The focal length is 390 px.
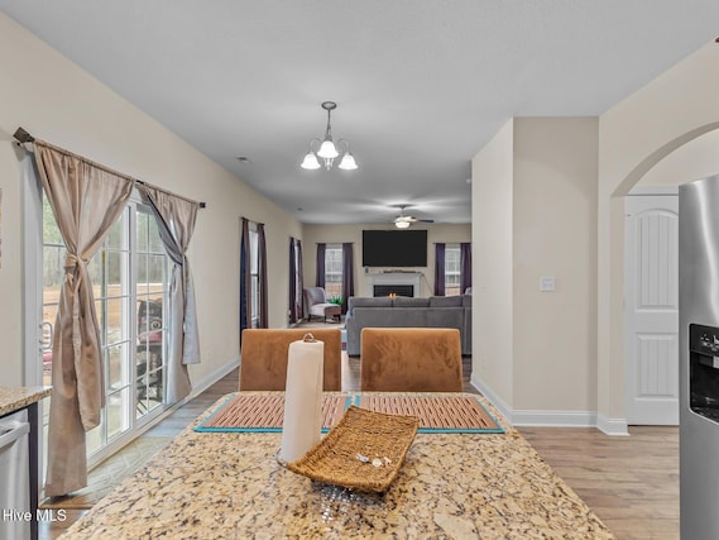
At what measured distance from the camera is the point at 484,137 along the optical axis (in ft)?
12.1

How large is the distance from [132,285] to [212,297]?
1.37 meters

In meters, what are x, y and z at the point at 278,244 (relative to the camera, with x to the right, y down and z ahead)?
(-1.59, -0.50, 7.66)

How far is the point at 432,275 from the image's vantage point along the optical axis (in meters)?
10.1

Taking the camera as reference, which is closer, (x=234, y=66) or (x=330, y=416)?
(x=330, y=416)

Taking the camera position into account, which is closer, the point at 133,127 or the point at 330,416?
the point at 330,416

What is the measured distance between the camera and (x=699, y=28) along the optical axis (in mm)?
2037

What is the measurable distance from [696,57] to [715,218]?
64.2 inches

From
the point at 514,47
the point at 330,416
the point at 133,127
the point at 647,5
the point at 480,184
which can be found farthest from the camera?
the point at 480,184

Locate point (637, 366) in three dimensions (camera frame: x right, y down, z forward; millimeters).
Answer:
(2296, 794, 3258)

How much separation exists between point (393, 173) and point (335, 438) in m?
4.50

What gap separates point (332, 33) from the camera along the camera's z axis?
2030 millimetres

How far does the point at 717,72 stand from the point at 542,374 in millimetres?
2294

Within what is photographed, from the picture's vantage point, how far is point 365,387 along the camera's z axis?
1.78 metres

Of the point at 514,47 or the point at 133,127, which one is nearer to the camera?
the point at 514,47

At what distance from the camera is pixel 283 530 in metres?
0.66

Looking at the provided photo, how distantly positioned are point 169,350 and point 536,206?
11.4 ft

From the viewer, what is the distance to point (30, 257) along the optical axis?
202 cm

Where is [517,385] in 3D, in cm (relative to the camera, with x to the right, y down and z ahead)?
(132, 96, 329)

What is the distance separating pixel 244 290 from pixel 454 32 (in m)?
4.20

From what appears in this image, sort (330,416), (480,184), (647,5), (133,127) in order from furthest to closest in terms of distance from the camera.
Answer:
(480,184) > (133,127) > (647,5) > (330,416)

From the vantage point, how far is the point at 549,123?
3245 millimetres

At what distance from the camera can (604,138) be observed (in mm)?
3156
